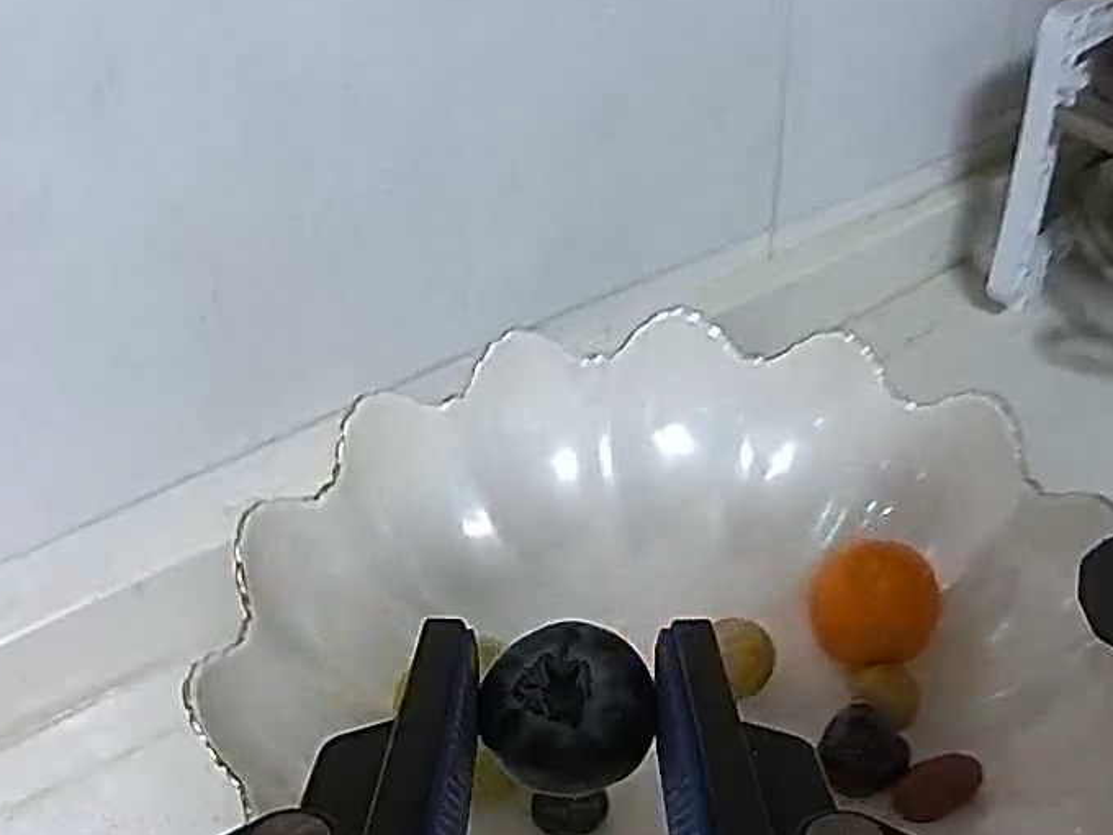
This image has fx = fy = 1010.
the blueberry at (562, 703) - width: 2.0 cm.
more remote of the white scalloped porcelain bowl at (635, 490) and the small orange citrus at (871, 600): The white scalloped porcelain bowl.
